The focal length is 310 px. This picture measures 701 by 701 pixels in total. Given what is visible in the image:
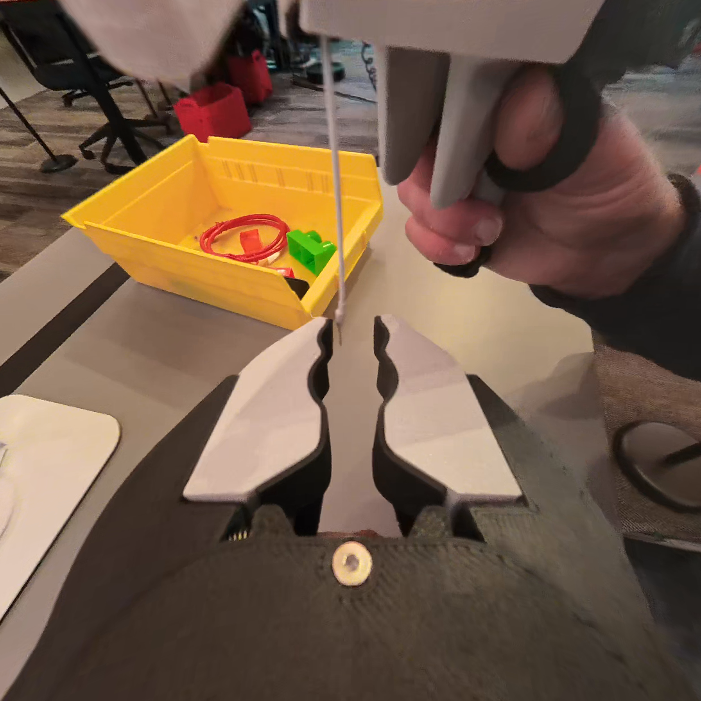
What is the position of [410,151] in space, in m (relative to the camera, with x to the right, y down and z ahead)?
(0.022, -0.073, 0.114)

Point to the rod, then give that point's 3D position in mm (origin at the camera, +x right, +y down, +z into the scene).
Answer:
(338, 197), at (-6, -80, 163)

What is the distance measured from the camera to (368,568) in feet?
0.163

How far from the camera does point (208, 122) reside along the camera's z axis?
84.56 inches

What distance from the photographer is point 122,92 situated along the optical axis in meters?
3.320

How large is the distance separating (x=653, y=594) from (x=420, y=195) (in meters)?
0.338

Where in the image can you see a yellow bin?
(149, 197)

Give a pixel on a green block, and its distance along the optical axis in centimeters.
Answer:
(310, 250), 38.0 centimeters

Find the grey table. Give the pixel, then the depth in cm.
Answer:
(206, 347), 35.5 cm

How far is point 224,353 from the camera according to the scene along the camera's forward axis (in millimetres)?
348

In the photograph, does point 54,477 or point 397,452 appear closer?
point 397,452

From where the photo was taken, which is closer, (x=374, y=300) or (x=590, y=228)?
(x=590, y=228)

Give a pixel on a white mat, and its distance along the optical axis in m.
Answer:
[60, 437], 0.303 m

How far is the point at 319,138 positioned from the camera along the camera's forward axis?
7.487 feet

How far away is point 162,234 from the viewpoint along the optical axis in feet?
1.454

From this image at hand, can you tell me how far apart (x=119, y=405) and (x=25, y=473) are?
86 millimetres

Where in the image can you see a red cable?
(242, 233)

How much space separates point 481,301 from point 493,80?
0.993ft

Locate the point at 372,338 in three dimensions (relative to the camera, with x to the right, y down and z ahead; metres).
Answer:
(0.025, -0.014, 0.342)

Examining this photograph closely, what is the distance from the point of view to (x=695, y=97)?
7.064 ft

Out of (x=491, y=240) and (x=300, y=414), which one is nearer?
(x=300, y=414)

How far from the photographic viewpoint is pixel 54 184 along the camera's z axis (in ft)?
7.354

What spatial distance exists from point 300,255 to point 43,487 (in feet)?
1.101
